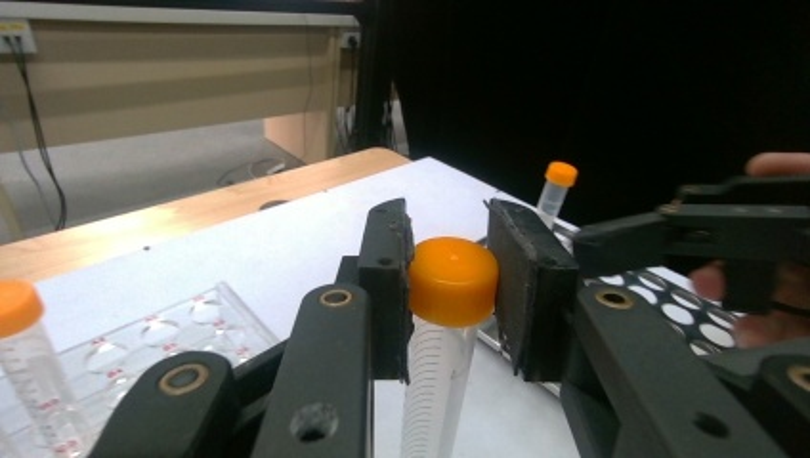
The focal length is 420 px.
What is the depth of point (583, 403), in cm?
7.1
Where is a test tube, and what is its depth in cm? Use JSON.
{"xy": [453, 266], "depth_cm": 8.8}
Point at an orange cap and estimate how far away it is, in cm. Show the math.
Location: (21, 304)
Edges: (21, 281), (21, 329)
Span in the image = 329 - 281 = 48 px
Actual span ≈ 1.8 cm
Depth = focal length × actual span / span in the image = 420 × 1.8 / 48 = 15.8 cm
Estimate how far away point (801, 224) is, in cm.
14.8
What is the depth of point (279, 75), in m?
1.615
